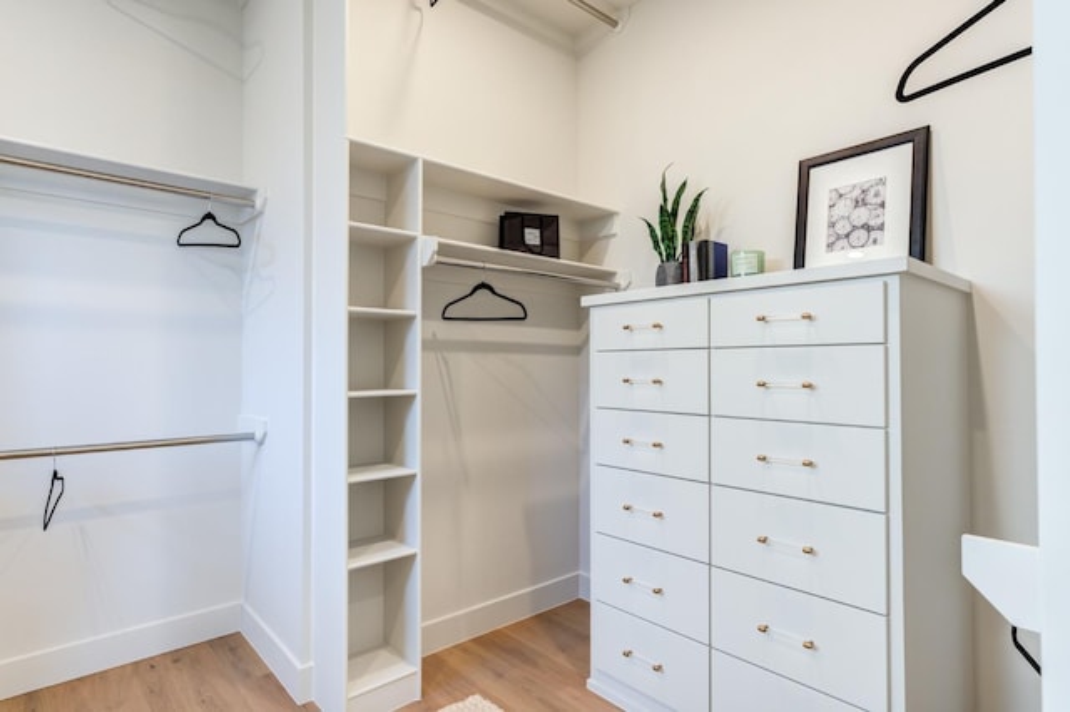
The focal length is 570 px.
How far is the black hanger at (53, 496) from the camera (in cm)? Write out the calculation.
Endpoints: (57, 468), (43, 531)
Actual size ≈ 24.0 cm
Apparent size = √((57 - 43)² + (531 - 468)²) = 65 px
Depth = focal length · actual size / apparent size = 570 · 24.0 / 65 = 210.5 cm
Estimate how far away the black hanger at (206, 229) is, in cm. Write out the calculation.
Endpoints: (175, 238), (242, 240)
Actual size ≈ 27.9 cm
Apparent size = √((242 - 175)² + (240 - 238)²) = 67 px
Depth = focal length · actual size / apparent size = 570 · 27.9 / 67 = 237.4 cm
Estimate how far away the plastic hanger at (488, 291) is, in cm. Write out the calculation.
Endpoints: (440, 311), (528, 310)
Actual size ≈ 38.6 cm
Apparent size = √((528 - 440)² + (311 - 310)²) = 88 px
Depth = focal length · actual size / apparent size = 570 · 38.6 / 88 = 250.0 cm
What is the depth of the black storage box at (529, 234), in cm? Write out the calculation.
Endpoints: (498, 234), (559, 234)
Actual size ≈ 27.5 cm
Apparent size = 559 - 498 = 61 px
Depth = focal length · actual size / apparent size = 570 · 27.5 / 61 = 257.0 cm
